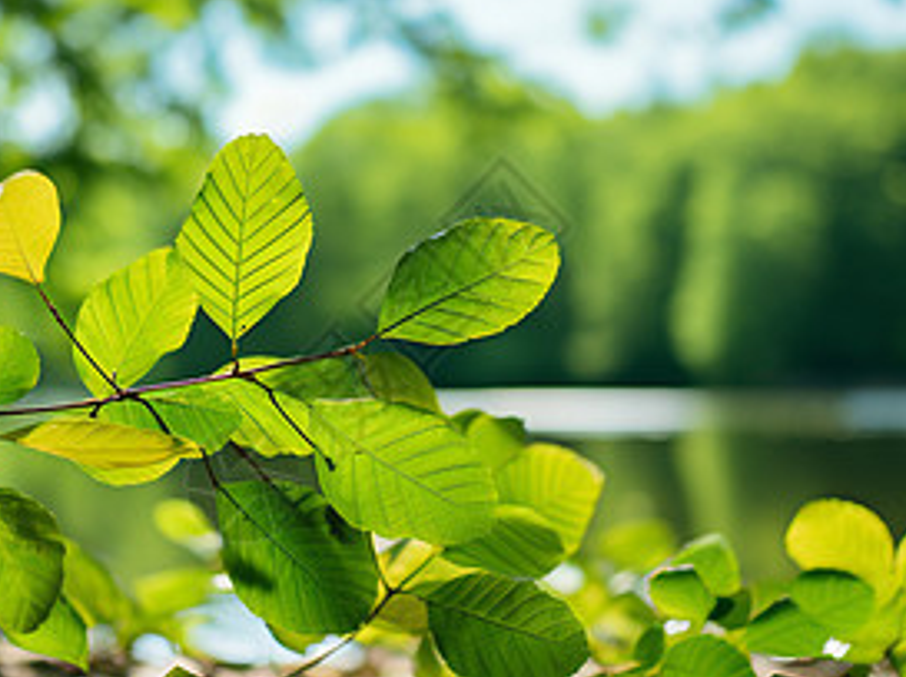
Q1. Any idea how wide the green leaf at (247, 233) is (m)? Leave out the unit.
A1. 0.036

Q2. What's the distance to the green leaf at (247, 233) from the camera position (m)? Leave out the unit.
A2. 0.436

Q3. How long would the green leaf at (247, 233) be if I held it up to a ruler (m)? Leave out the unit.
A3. 0.059

